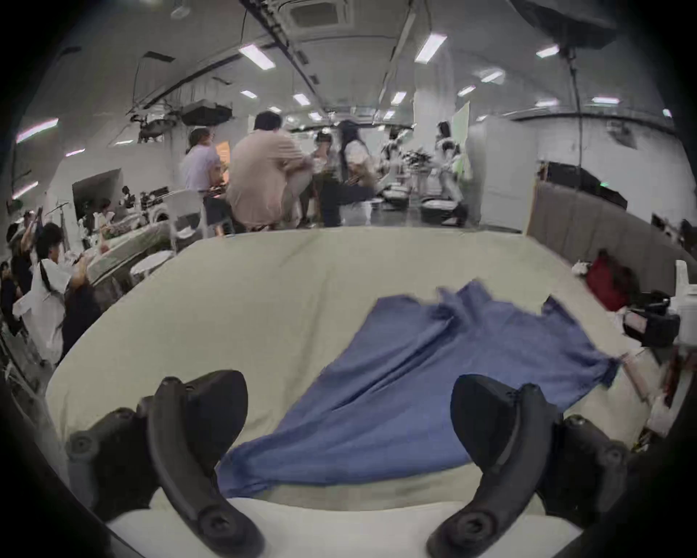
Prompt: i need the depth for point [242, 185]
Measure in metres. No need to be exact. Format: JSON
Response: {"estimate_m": 1.1}

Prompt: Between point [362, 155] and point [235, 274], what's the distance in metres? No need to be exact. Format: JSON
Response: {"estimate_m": 1.5}

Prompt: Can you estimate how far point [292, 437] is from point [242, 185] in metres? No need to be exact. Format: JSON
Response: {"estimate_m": 1.3}

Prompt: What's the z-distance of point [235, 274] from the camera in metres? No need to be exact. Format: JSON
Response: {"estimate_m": 0.6}

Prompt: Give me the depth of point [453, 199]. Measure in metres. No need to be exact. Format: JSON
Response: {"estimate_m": 2.7}

